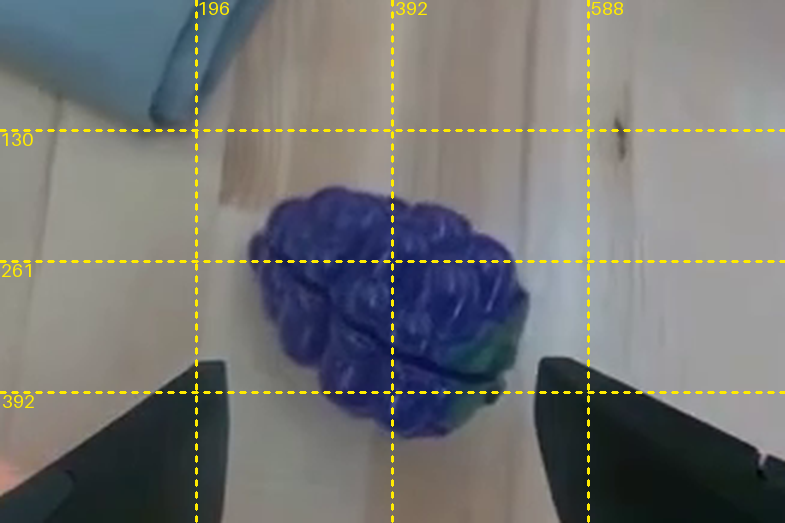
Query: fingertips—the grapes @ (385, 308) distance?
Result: Something like 42 mm.
